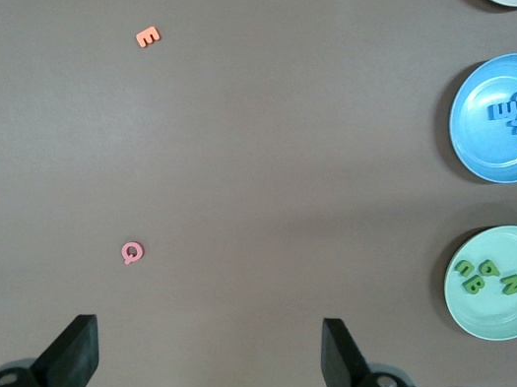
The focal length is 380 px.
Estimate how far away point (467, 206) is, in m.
0.630
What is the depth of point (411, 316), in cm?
65.3
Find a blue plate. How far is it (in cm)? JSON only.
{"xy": [499, 106], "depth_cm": 59.9}
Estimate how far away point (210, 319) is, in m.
0.640
